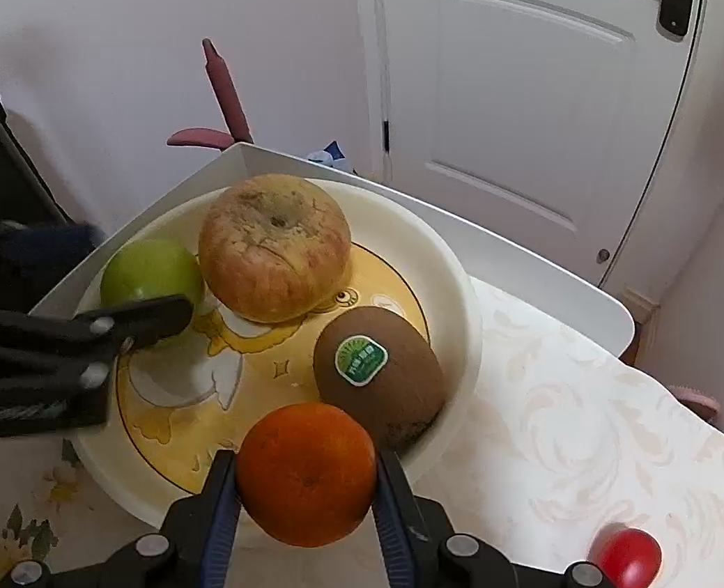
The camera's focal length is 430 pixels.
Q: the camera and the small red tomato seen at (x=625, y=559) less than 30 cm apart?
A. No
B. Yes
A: B. Yes
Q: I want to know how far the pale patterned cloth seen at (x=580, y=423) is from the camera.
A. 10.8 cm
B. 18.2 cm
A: B. 18.2 cm
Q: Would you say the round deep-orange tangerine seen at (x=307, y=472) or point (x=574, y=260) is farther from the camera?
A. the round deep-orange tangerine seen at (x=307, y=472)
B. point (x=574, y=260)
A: B. point (x=574, y=260)
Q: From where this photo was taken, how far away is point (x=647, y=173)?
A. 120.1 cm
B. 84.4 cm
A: B. 84.4 cm
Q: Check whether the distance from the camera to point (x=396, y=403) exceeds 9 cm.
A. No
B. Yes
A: B. Yes
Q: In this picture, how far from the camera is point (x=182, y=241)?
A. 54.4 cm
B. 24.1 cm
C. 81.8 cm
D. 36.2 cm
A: B. 24.1 cm
